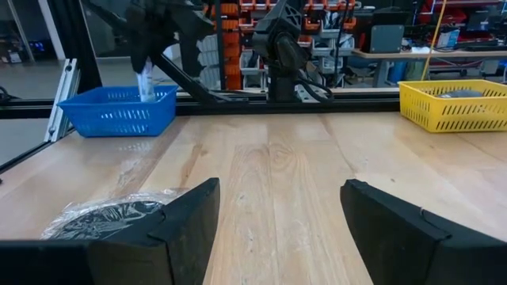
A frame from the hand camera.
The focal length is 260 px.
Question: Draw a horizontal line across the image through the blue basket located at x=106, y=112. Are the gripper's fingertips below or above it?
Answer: Below.

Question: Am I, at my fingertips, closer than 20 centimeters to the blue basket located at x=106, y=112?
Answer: Nope.

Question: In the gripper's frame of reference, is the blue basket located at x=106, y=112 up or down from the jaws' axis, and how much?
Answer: 3.1 centimeters down.

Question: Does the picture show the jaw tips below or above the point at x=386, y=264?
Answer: Above.

